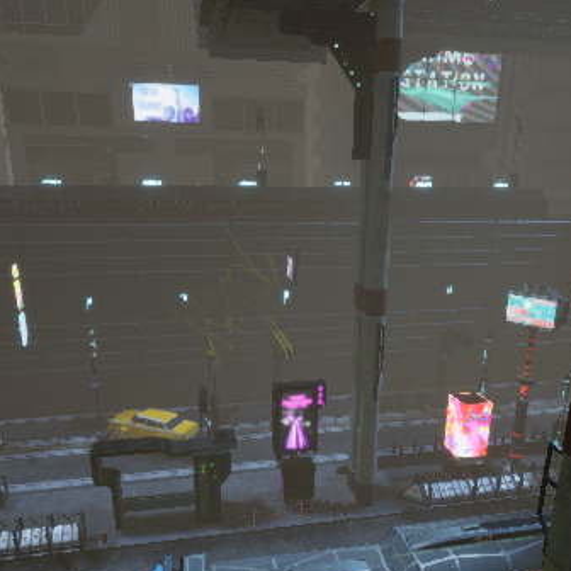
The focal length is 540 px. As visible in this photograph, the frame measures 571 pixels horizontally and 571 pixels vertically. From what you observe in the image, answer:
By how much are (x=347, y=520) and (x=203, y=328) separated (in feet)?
54.1

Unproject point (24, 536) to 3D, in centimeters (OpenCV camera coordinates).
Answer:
(-1063, 1028, 2112)

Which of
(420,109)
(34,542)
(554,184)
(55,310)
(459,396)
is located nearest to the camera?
(34,542)

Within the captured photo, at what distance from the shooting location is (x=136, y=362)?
34842mm

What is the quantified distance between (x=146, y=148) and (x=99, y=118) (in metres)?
4.19

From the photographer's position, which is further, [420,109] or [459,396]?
[420,109]

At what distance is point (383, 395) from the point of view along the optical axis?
124ft

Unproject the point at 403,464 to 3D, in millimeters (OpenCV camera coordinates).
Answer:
(6300, 9631, 27708)

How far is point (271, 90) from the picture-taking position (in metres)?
48.5

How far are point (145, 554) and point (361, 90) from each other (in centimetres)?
2033

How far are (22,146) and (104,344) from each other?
20.6 metres

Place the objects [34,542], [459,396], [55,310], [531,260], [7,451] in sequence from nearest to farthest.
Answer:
[34,542] → [459,396] → [7,451] → [55,310] → [531,260]

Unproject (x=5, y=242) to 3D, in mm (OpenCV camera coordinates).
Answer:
(-16068, -2227, 32391)

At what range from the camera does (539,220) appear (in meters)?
38.9

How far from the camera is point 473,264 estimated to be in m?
38.1

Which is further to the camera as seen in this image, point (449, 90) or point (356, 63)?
point (449, 90)

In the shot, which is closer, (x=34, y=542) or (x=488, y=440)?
(x=34, y=542)

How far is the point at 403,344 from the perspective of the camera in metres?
38.2

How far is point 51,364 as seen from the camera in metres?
33.9

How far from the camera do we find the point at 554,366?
4107cm

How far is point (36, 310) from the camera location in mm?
33401

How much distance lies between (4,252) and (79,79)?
1925cm

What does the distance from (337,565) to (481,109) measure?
42.7 m
